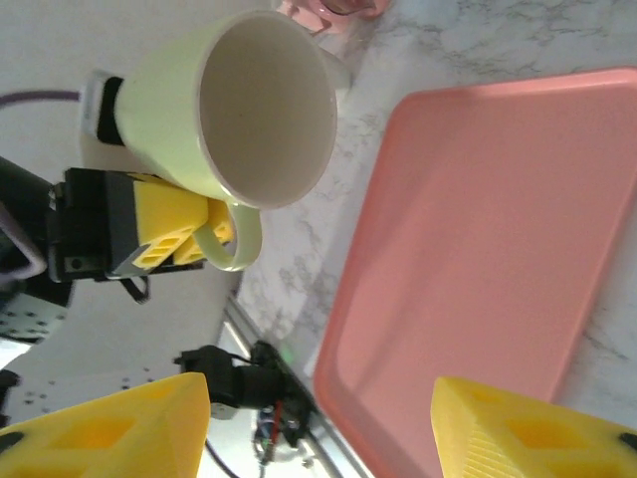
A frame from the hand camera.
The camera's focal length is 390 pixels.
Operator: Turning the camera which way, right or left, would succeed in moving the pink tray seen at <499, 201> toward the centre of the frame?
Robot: right
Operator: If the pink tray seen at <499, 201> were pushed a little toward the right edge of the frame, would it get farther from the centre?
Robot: yes
